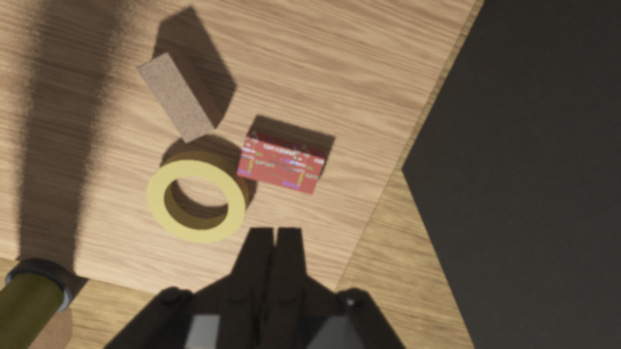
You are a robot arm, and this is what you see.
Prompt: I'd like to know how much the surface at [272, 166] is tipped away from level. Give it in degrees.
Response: about 0°

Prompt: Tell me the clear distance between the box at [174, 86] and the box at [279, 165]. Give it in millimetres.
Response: about 29 millimetres

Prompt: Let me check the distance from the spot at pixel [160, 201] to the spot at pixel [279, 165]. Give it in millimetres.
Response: about 148 millimetres

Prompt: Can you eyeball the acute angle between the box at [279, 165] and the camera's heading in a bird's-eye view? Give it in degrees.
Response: about 76°

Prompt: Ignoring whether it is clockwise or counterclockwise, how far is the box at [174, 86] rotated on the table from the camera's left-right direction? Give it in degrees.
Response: about 65°

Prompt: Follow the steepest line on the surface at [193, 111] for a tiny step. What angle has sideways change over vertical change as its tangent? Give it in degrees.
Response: about 90°

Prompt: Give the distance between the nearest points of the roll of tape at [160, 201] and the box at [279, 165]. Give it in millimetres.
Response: about 5 millimetres

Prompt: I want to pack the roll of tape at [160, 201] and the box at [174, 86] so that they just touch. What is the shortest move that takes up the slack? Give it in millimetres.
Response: about 26 millimetres

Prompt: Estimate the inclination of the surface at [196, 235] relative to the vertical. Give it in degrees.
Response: about 88°

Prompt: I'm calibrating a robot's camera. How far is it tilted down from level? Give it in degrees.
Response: about 62°

